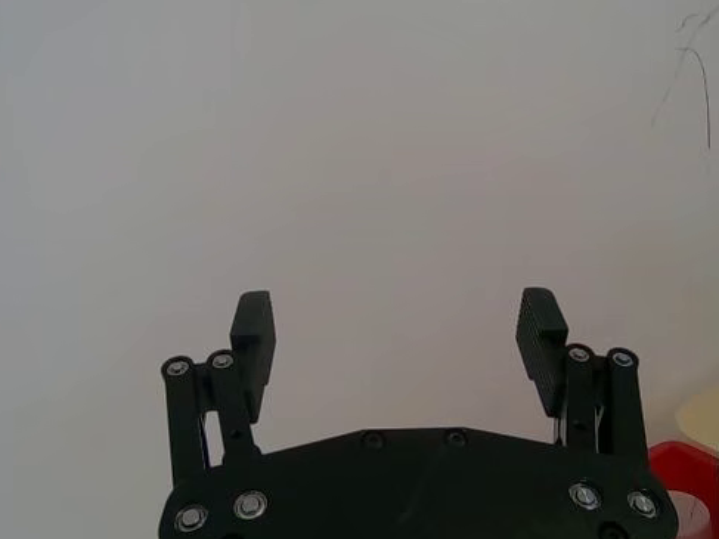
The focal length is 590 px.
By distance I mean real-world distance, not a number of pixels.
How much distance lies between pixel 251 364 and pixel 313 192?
1.094ft

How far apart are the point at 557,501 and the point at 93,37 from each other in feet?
1.446

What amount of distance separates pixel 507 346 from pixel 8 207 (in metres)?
0.421

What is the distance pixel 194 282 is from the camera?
460mm

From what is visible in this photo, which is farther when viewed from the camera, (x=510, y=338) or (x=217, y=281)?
(x=510, y=338)

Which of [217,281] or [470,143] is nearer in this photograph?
[217,281]

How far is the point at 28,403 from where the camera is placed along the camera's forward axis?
440 millimetres

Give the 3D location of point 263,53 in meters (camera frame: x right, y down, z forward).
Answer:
(-0.074, -0.167, 0.453)

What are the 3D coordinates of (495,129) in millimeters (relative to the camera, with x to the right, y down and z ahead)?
(123, -126, 517)

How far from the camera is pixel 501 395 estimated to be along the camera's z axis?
54.7 cm

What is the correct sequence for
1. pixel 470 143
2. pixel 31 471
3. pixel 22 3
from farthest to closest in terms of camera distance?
pixel 470 143, pixel 31 471, pixel 22 3

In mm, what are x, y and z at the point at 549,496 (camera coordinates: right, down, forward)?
(33, 40, 100)

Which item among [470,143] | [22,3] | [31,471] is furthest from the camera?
[470,143]

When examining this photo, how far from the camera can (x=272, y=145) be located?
0.463 meters

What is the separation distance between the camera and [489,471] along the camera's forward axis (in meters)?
0.105

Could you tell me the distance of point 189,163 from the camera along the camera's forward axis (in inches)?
17.64

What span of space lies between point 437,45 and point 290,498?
0.460m

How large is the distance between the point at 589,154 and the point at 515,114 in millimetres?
90

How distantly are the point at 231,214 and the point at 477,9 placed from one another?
0.277m

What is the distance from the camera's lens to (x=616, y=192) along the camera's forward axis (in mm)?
561

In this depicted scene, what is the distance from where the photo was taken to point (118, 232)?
0.441 meters

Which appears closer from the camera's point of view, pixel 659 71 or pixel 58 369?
pixel 58 369

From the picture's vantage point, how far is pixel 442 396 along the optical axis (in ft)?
1.742
